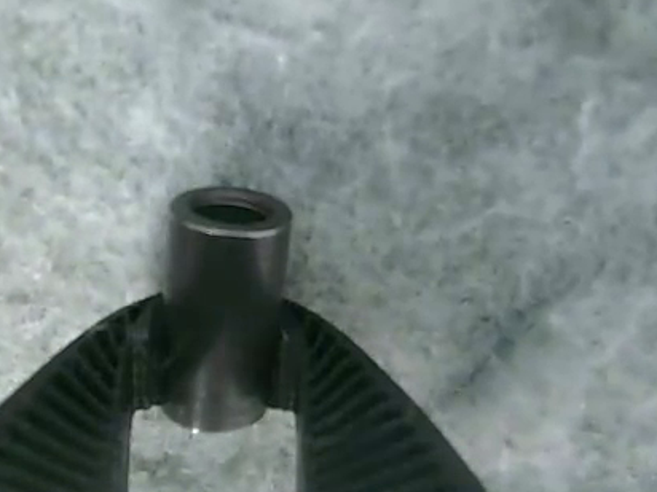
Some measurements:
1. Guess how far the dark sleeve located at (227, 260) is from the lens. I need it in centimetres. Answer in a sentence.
Its depth is about 10.1 centimeters.
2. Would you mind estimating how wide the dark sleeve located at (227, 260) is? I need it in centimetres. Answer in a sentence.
I'd estimate 1.7 centimeters.
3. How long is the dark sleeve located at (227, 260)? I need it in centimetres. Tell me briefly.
Roughly 3.7 centimeters.
